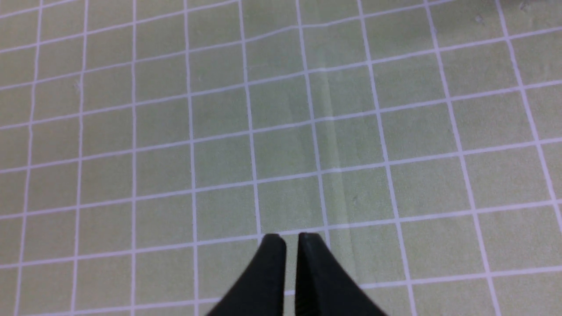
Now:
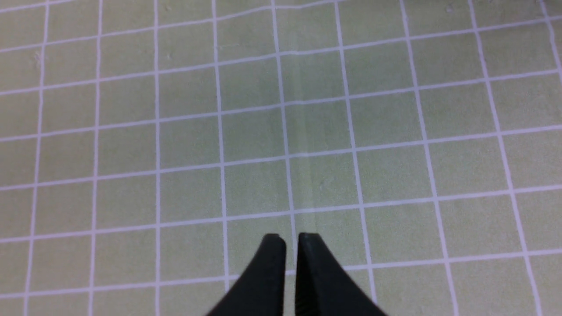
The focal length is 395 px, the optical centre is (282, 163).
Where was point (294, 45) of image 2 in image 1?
[322, 62]
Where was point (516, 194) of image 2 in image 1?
[559, 204]
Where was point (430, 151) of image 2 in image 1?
[466, 162]
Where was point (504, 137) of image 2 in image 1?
[543, 146]
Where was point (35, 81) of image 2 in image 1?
[75, 108]
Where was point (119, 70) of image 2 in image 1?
[153, 94]
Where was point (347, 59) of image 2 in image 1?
[376, 73]
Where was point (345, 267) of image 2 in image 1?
[383, 284]
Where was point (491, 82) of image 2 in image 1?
[527, 90]
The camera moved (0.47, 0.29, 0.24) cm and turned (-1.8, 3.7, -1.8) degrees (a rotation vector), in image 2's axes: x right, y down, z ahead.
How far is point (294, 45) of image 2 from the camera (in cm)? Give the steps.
In image 1: (322, 62)
Lens distortion: small
With the camera's turn undone = (322, 62) rotated by (1.8, -3.7, 1.8) degrees = (300, 50)
Shift in x = 300 - 294 = 6 px, too small to triangulate
Depth ~ 29.5 cm
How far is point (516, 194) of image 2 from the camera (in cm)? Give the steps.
In image 1: (559, 204)
Lens distortion: small
With the camera's turn undone = (559, 204) rotated by (1.8, -3.7, 1.8) degrees = (521, 198)
Shift in x = 521 - 516 = 5 px, too small to triangulate
Depth ~ 25.2 cm
